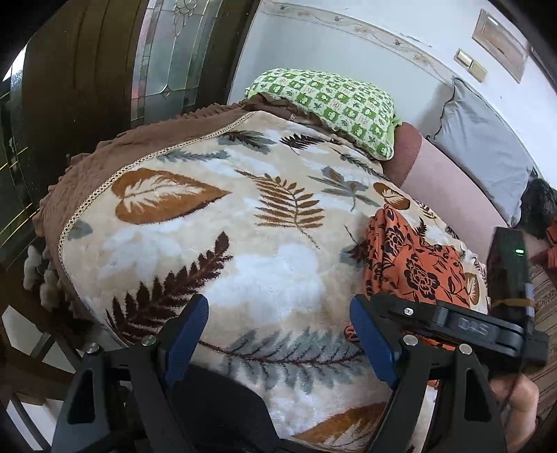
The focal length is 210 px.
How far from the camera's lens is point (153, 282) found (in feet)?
0.62

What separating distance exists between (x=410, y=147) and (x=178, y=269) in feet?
2.62

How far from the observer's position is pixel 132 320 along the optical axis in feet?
0.54

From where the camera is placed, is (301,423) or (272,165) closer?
(301,423)

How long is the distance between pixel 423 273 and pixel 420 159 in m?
0.54

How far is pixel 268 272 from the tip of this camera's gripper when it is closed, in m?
0.10

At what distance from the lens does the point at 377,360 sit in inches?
3.04

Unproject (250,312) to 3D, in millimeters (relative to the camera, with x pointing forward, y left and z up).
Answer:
(199, 26, -71)

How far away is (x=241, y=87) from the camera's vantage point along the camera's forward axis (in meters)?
0.96

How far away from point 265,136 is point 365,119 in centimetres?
32.3

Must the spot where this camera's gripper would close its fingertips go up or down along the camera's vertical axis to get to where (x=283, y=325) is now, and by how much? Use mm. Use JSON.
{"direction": "down", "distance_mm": 50}

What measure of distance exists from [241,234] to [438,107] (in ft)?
3.39

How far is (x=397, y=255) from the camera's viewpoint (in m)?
0.27

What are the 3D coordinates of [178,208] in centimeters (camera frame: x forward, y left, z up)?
(25.1, 12.7, 4.0)

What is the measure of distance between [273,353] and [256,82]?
0.76 m

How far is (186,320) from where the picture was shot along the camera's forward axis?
0.281 feet

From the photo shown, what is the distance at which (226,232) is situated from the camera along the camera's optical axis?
25.3 centimetres

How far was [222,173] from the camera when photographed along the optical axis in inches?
12.97

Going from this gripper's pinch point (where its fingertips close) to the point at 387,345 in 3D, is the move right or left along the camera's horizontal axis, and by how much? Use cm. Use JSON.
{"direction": "right", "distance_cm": 4.6}

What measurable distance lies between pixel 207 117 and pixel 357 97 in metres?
0.48

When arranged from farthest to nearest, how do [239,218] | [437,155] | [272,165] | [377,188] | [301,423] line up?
1. [437,155]
2. [377,188]
3. [272,165]
4. [239,218]
5. [301,423]

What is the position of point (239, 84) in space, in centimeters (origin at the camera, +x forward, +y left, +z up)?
(94.9, 21.2, 86.0)

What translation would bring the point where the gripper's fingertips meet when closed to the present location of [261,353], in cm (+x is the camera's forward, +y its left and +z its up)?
(4.8, 1.5, -7.1)

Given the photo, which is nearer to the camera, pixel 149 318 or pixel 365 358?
pixel 149 318

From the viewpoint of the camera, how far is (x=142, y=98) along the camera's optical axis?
0.56 meters

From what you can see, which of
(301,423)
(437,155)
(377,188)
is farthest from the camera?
(437,155)
